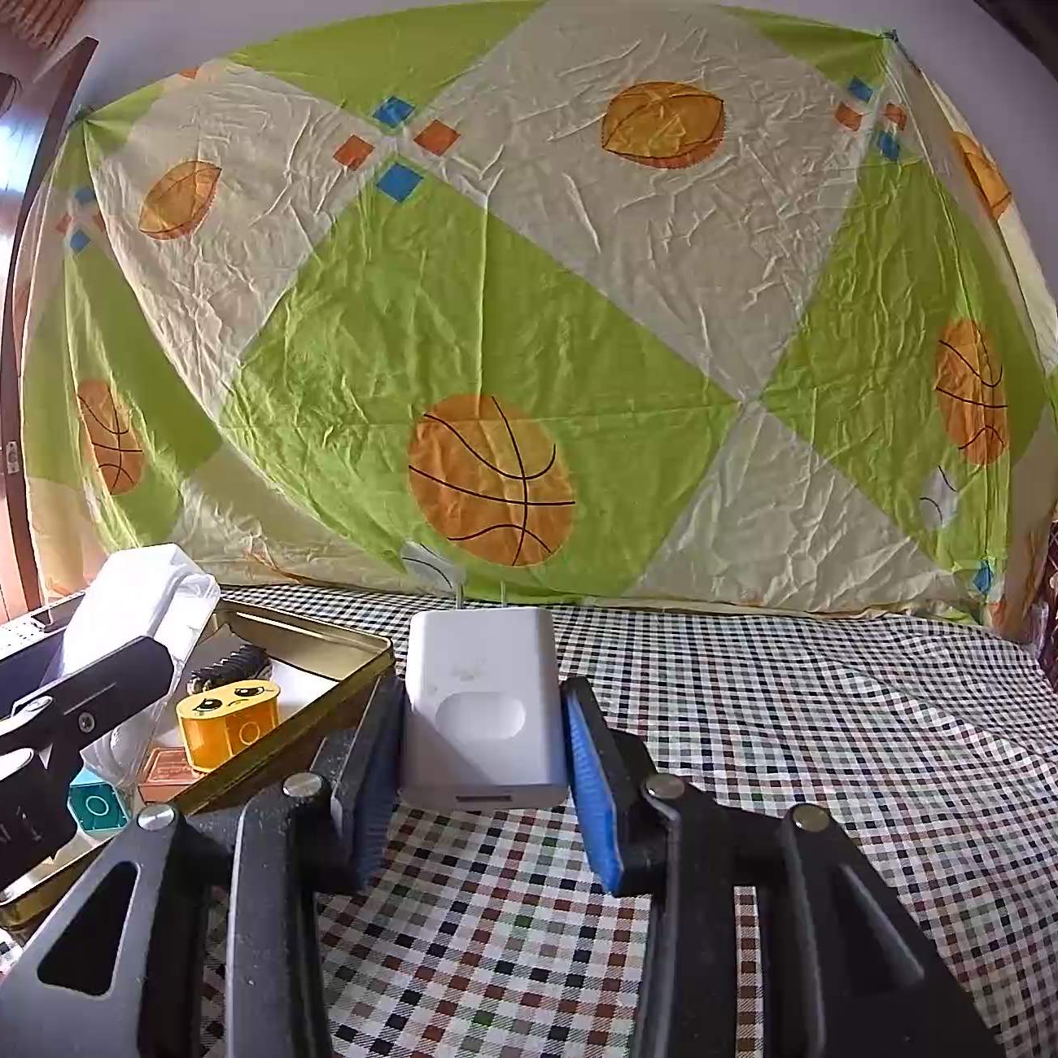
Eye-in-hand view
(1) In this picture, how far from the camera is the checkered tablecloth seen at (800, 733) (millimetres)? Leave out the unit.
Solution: 269
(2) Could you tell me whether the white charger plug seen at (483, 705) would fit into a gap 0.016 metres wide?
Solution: nope
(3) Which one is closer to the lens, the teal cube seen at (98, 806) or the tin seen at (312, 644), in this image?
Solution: teal cube
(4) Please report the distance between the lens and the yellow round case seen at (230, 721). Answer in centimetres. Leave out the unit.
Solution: 21.9
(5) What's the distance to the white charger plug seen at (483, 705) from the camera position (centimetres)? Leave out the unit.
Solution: 10.9
